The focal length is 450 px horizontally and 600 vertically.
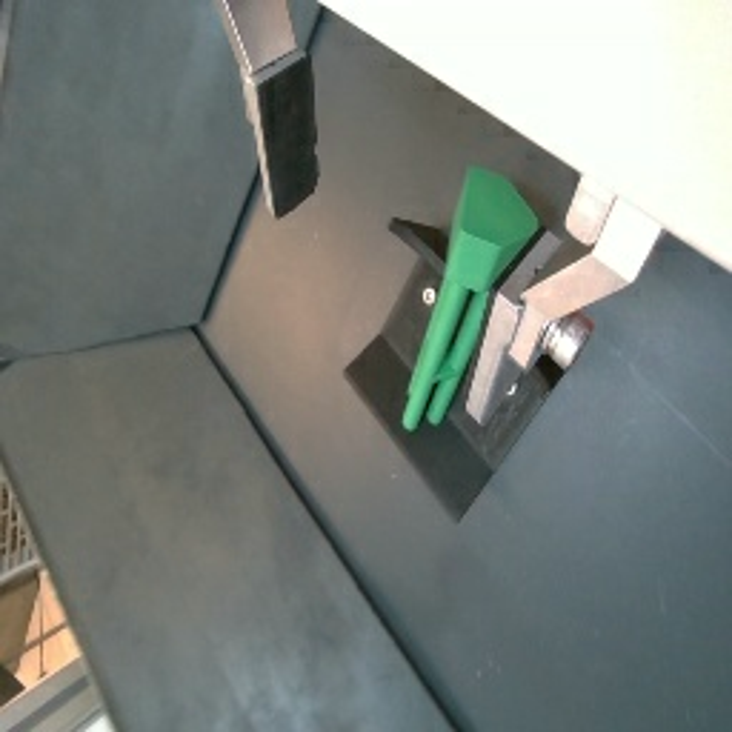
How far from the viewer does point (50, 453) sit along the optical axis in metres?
0.439

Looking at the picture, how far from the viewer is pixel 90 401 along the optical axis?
458 mm

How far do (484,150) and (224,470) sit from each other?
0.313 meters

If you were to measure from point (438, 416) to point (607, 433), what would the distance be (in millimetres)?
110

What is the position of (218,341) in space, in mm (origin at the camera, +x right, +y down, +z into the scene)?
(-147, -19, 472)

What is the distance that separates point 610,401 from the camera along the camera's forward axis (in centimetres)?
28.7

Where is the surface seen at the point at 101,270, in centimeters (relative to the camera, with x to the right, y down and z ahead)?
(-25.6, -7.2, 44.2)

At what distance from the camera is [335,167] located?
377 millimetres

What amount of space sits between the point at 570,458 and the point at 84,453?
438 mm

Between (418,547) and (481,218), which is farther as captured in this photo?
(418,547)

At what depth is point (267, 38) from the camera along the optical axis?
0.125 m

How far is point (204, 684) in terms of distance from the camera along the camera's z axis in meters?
0.371

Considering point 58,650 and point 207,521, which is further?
point 58,650

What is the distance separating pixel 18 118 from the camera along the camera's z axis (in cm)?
37.8

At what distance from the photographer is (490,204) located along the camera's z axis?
21.6 cm

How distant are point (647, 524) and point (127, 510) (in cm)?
42.7

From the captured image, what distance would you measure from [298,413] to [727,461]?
31.9 centimetres

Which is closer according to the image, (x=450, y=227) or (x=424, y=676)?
(x=450, y=227)

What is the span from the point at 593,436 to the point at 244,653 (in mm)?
306

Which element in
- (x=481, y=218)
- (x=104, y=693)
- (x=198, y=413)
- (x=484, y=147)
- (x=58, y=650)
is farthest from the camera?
(x=58, y=650)

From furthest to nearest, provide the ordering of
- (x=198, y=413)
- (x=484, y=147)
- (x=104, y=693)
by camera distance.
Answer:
1. (x=198, y=413)
2. (x=104, y=693)
3. (x=484, y=147)

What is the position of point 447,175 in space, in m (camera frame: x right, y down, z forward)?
(0.066, -0.105, 0.329)

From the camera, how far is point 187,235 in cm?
43.5
